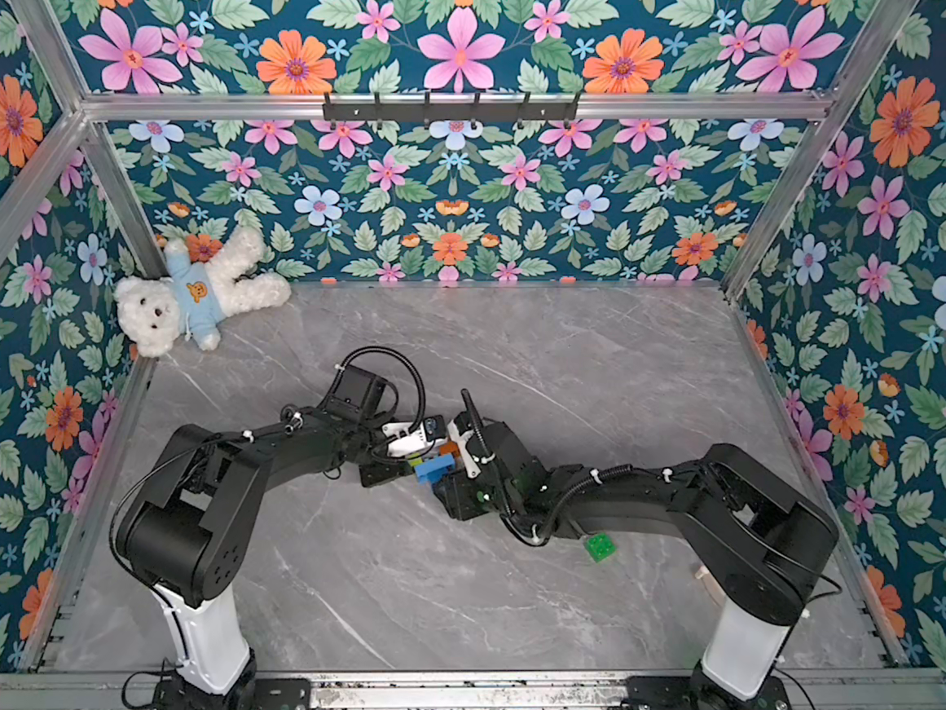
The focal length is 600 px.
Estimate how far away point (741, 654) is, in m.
0.590
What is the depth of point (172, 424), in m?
1.023
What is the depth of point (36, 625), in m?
0.866
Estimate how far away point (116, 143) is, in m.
1.016
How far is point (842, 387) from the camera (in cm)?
96.4
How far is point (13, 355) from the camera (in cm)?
83.5
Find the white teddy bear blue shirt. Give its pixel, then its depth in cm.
(190, 302), 109.6 cm
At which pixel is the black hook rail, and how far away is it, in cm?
(527, 110), 93.0 cm
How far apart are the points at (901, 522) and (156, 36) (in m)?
1.283
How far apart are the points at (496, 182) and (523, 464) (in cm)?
55.6
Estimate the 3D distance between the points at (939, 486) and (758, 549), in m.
0.512
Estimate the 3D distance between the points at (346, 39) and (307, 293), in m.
0.499
